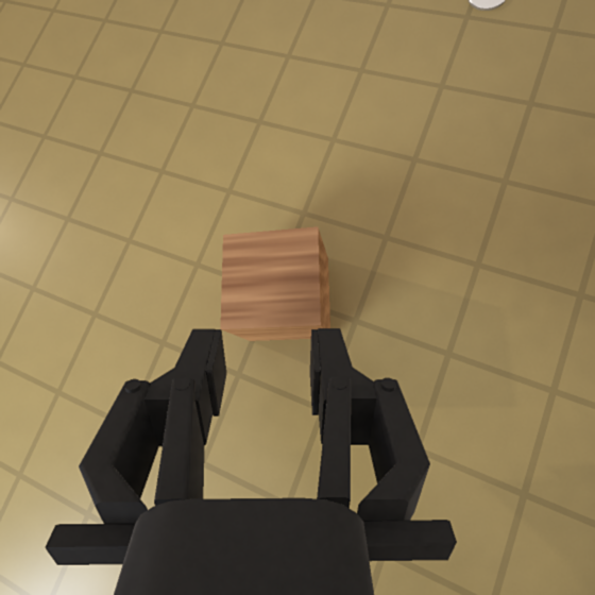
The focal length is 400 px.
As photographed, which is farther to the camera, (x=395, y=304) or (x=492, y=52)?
(x=492, y=52)

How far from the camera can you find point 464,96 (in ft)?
0.77

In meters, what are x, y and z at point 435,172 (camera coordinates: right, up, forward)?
(0.078, 0.071, 0.227)

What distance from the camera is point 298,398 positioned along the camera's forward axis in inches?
8.39

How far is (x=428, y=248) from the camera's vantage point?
8.60 inches

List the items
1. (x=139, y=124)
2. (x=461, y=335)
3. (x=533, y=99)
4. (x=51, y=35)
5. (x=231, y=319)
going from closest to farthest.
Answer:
1. (x=231, y=319)
2. (x=461, y=335)
3. (x=533, y=99)
4. (x=139, y=124)
5. (x=51, y=35)

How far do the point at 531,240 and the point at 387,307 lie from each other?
0.270ft

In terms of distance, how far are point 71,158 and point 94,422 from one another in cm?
17.7

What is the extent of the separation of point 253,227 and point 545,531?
0.21 meters

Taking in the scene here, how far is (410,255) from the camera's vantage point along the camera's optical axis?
0.720 ft

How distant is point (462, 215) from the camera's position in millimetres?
219

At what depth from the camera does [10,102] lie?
0.976ft

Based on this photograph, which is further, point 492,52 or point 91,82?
point 91,82

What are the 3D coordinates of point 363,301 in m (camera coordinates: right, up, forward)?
(0.036, -0.002, 0.218)

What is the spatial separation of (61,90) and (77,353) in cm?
19.4

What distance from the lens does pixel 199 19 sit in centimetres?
28.3

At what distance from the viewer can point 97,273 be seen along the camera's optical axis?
0.25 m

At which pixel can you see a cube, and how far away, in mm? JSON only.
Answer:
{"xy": [274, 284], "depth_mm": 181}
